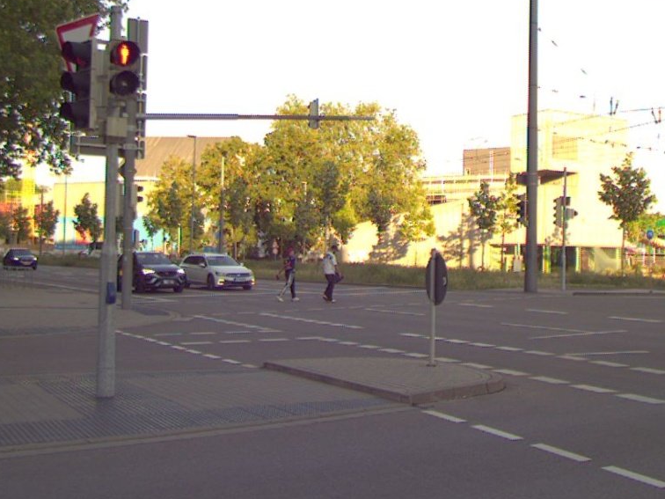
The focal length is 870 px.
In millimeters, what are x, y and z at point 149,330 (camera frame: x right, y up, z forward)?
(-3113, -1313, 14801)

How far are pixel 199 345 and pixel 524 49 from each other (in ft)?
74.4

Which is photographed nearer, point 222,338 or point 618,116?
point 222,338

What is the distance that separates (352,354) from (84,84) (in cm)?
449

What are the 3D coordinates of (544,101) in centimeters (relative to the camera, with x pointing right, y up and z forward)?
(1770, 1183, 7174)

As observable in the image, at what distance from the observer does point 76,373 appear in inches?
364

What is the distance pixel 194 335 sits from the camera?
14.1 meters

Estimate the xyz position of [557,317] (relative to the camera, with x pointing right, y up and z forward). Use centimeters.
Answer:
(466, -134, 1794)

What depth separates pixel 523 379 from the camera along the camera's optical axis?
30.2 feet

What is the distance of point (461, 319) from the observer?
17407 millimetres

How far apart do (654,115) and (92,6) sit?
32.5m

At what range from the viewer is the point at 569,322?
16.6 meters

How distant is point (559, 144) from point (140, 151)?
5483 centimetres

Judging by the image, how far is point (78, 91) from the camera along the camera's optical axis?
805 centimetres

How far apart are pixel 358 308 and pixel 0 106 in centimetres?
2819

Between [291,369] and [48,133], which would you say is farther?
[48,133]

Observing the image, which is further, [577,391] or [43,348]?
[43,348]

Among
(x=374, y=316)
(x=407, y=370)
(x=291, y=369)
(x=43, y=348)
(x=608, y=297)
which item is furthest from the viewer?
(x=608, y=297)

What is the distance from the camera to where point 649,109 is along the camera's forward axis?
36.2 meters

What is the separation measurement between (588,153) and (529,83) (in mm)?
44985

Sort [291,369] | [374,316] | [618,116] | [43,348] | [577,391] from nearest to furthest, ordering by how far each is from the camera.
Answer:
1. [577,391]
2. [291,369]
3. [43,348]
4. [374,316]
5. [618,116]

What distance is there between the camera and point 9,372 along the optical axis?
9.21m

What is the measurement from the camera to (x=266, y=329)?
15327mm
